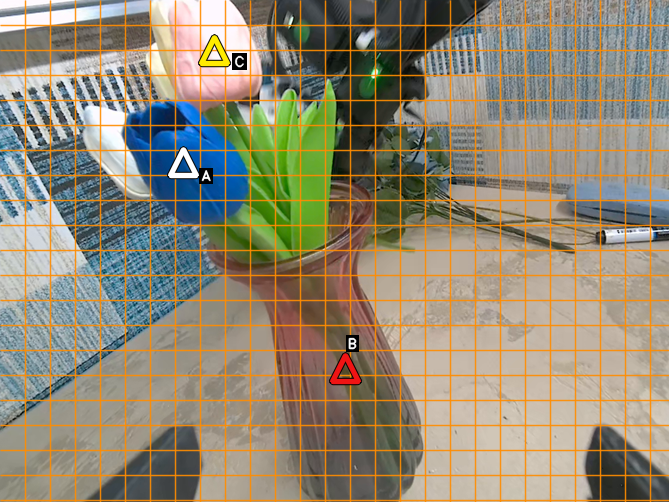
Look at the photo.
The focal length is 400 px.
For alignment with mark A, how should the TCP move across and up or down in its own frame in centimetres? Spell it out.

seven centimetres left, then four centimetres up

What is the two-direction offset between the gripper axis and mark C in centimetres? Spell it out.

seven centimetres left, then seven centimetres up

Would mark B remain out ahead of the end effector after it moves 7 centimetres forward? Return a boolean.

true

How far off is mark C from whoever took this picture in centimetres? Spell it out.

seventeen centimetres

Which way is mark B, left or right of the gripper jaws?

left

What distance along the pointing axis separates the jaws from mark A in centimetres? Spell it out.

seven centimetres

